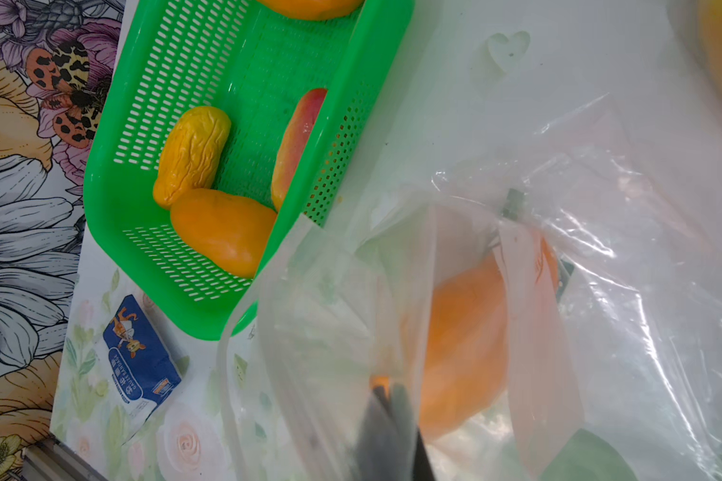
The blue packet stays where it is. Does the green basket at (212, 50) need to move up or down in the image to get there?
down
Is the blue packet narrower than 5 inches or not?
yes
right or left: to end up in the horizontal centre of the frame, which way does the blue packet move?
right
